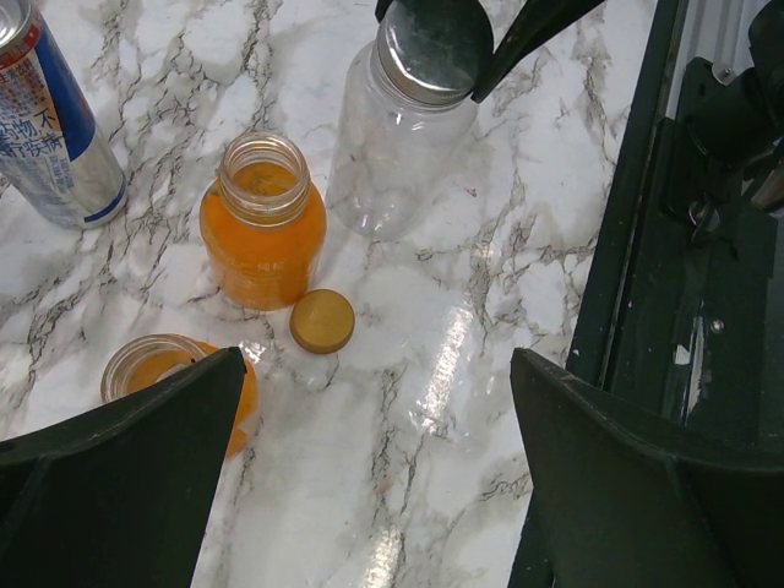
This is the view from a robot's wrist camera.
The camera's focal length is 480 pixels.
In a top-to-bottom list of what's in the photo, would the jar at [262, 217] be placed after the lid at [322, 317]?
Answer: no
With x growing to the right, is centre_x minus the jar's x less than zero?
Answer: no
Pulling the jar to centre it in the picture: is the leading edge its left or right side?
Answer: right
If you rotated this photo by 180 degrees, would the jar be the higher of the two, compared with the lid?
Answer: no
